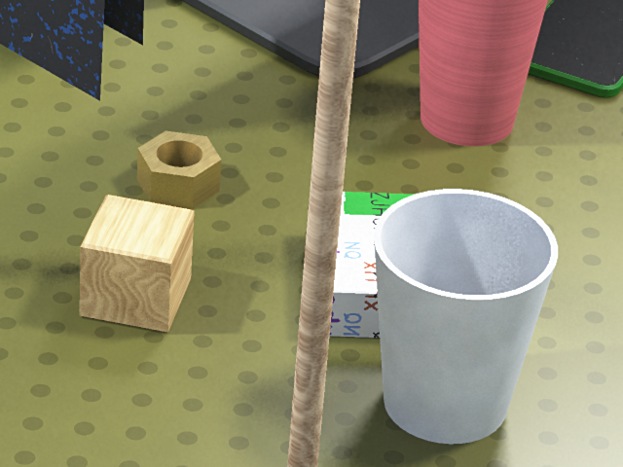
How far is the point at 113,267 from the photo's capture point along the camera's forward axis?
48.25 inches

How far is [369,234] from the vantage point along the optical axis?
1271 millimetres

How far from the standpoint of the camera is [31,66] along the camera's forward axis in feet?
4.682

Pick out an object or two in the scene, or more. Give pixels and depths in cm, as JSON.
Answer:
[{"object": "nut", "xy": [178, 169], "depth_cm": 132.0}, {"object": "cup", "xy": [452, 336], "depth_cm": 114.1}]

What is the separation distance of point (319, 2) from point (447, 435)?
380mm

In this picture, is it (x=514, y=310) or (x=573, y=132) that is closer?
(x=514, y=310)

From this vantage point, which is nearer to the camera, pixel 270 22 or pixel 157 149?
pixel 157 149

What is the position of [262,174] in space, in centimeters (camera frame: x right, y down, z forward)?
(-2.6, -3.1, 135.7)

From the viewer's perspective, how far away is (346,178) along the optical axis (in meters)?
1.360

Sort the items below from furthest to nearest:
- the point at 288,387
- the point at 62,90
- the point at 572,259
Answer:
the point at 62,90
the point at 572,259
the point at 288,387

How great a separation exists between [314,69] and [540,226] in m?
0.296

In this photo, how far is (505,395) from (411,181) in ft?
0.683

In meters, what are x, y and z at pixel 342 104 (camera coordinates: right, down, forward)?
(0.011, -0.044, 0.874)

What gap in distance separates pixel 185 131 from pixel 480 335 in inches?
11.85

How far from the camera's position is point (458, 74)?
136.1 cm

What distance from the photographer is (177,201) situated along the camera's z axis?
1.326m

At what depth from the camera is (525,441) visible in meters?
1.196

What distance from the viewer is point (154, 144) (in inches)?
52.65
